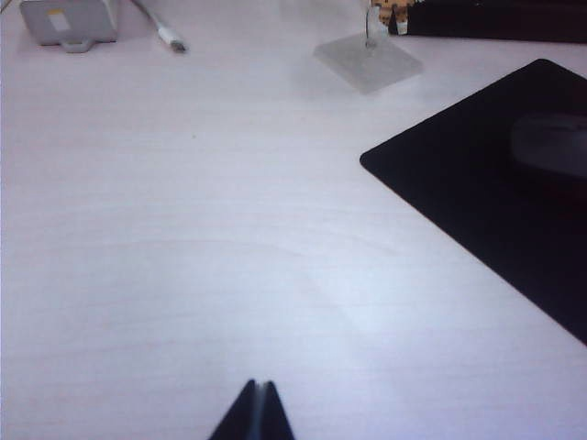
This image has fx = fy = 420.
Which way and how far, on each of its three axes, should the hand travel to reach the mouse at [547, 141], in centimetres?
14.7 cm right, then 0.3 cm up, then 16.7 cm forward
